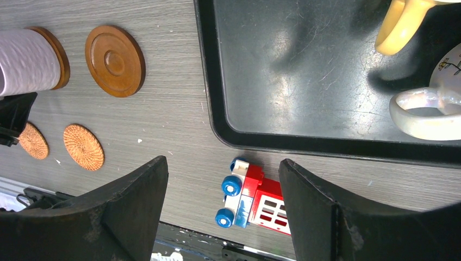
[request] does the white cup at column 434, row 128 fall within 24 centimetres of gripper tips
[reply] Yep.
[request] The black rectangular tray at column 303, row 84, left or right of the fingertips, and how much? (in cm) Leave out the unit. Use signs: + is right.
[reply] 9.6
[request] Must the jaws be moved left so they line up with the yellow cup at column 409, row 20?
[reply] Nope.
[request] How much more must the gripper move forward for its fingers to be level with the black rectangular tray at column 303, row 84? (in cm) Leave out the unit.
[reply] 14.8
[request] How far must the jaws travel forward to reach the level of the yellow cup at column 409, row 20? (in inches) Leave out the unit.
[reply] 2.9
